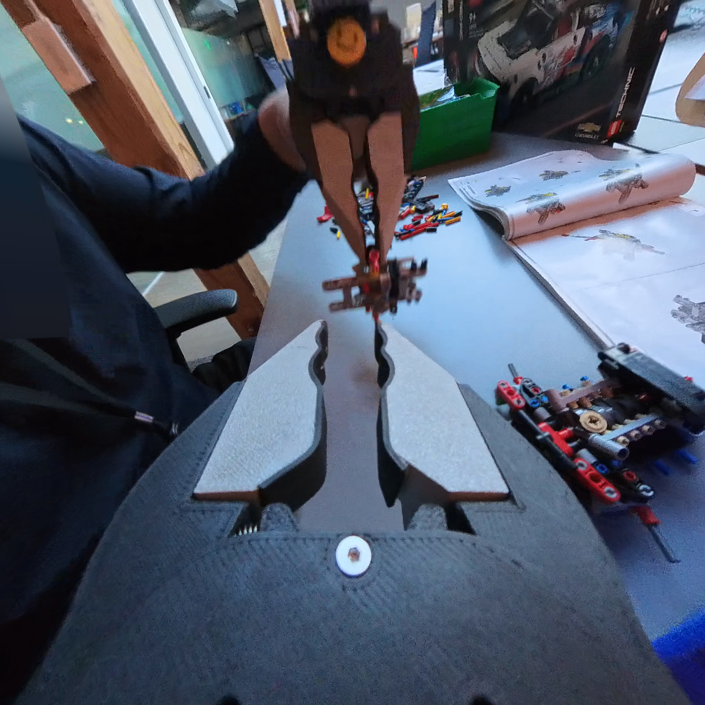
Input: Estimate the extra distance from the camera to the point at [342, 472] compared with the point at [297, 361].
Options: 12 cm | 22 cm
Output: 12 cm
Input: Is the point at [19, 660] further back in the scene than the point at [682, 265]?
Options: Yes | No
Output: No
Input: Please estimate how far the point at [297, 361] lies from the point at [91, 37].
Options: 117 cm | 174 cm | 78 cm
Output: 117 cm
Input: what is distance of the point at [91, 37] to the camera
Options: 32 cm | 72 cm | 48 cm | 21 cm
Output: 72 cm
